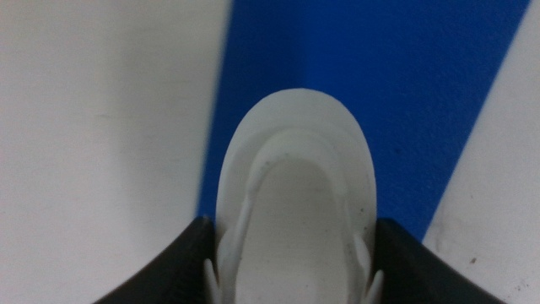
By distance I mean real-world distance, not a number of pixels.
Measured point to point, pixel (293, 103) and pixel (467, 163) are 7.2 centimetres apart.
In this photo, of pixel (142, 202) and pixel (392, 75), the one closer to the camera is pixel (392, 75).
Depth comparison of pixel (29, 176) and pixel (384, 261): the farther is pixel (29, 176).
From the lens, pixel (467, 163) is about 15.0 centimetres away.
